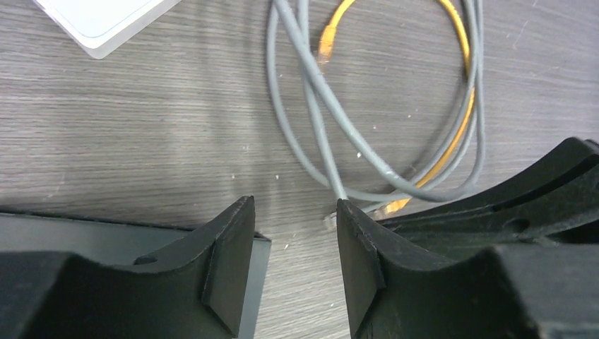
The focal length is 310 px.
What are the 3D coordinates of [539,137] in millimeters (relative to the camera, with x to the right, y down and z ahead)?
(320, -46, 403)

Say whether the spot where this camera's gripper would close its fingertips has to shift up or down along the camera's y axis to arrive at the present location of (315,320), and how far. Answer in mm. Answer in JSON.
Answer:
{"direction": "down", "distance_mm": 110}

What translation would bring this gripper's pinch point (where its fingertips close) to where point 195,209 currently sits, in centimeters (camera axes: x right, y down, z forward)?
(-7.0, 0.9, 6.3)

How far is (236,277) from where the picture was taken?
0.106 m

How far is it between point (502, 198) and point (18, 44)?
26.6 centimetres

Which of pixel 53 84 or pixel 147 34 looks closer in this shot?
pixel 53 84

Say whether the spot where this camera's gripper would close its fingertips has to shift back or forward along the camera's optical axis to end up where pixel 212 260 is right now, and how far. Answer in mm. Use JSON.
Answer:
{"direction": "back", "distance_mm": 70}

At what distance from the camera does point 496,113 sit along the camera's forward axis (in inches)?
14.14

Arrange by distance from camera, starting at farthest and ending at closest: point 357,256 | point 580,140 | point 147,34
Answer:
point 147,34 > point 580,140 > point 357,256

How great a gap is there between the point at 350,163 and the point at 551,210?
159 millimetres

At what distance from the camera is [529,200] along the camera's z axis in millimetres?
138

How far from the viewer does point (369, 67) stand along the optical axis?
0.273 metres

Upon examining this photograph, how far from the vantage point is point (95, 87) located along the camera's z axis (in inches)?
7.20

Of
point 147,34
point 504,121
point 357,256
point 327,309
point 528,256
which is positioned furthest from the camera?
point 504,121

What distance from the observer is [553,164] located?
0.138 meters

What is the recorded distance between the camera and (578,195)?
0.384 ft

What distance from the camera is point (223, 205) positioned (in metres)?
0.221

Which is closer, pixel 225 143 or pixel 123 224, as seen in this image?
pixel 123 224

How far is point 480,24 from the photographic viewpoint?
0.337 m

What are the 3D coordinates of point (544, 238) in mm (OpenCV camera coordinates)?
(98, 27, 120)

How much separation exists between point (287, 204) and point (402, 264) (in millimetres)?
179

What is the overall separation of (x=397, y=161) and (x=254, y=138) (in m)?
0.143

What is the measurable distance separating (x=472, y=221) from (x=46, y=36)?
24.8cm

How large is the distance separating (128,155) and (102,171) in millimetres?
18

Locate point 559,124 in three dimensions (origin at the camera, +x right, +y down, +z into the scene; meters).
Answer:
(0.368, -0.066, 0.425)

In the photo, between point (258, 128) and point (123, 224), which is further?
point (258, 128)

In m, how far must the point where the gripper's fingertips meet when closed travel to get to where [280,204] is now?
0.092
